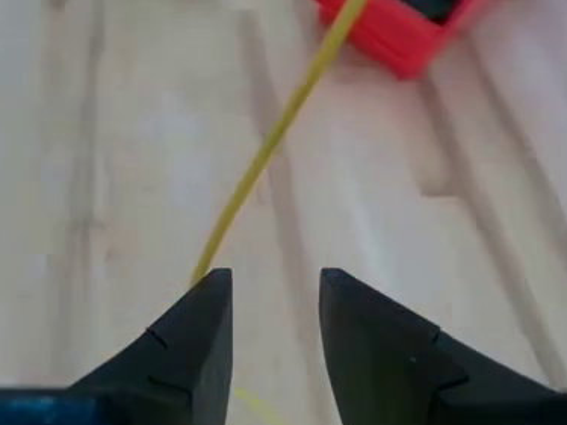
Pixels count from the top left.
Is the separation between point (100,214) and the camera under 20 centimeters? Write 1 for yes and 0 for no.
0
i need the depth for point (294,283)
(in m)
around 0.251 meters
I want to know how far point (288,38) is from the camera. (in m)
around 0.342 meters
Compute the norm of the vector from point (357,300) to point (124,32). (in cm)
around 29.6 centimeters
